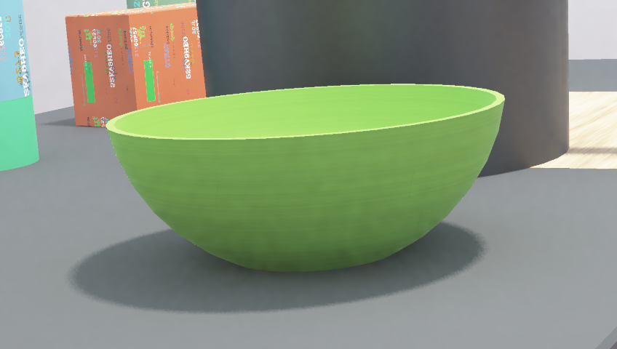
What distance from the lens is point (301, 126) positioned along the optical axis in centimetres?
55.7

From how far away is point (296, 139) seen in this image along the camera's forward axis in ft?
1.36

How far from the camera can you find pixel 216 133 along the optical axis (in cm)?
54.6

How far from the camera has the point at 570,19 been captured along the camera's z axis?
346.2 centimetres

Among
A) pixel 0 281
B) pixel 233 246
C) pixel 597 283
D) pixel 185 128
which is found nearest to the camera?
pixel 597 283

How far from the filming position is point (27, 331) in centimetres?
41.3

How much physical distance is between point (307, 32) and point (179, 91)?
1.068 ft

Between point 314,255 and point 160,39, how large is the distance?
48.5cm

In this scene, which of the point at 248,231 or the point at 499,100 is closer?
the point at 248,231

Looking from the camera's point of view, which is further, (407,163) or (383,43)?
(383,43)

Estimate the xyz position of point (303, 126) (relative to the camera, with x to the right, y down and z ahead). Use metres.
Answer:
(-0.002, -0.020, 0.557)

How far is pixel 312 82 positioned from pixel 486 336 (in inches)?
10.32

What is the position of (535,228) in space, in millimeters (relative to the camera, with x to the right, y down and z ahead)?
(89, 21, 508)

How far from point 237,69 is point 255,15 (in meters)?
0.03

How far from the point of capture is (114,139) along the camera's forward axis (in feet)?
1.52

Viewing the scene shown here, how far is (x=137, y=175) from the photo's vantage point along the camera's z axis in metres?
0.46

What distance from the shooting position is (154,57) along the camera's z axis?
0.90 meters
